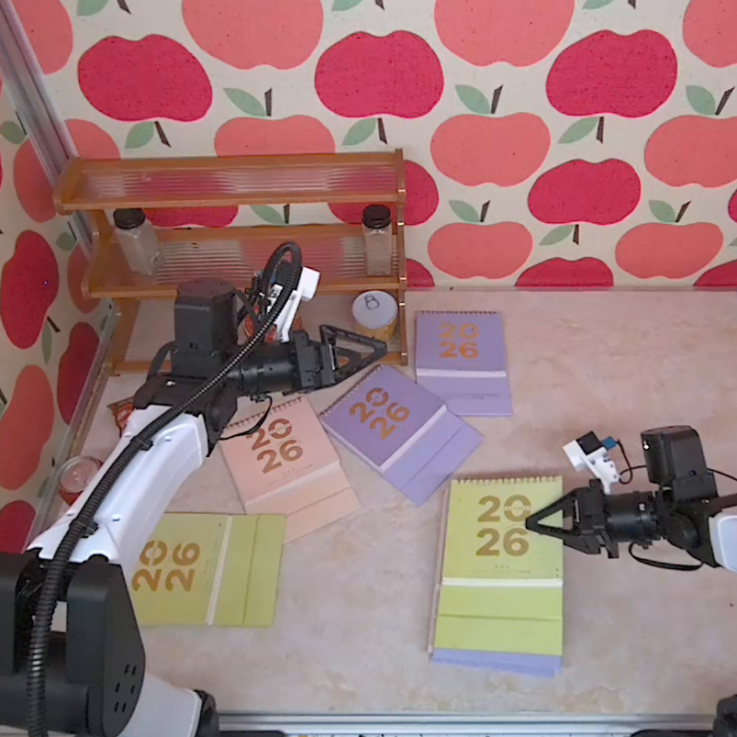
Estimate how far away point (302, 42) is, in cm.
93.3
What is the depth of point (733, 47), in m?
0.936
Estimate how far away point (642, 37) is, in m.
0.933
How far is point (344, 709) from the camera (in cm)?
80.1
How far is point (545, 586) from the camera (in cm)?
78.5
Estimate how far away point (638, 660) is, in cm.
83.3
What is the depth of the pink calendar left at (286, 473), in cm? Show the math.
Edge pixels: (240, 496), (333, 450)
Physical size ≈ 15.0 cm
Apparent size = √((333 − 240)² + (496 − 450)²) = 104 px
Focal length ≈ 670 px
Depth = focal length × physical size / apparent size = 670 × 15.0 / 104 = 96.6 cm
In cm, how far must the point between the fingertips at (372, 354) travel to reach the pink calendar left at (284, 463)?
30.1
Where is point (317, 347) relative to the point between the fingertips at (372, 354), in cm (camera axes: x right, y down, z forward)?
-5.3, -0.8, -8.1
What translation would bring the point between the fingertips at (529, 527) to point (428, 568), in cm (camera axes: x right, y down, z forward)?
-12.5, 7.1, 6.0
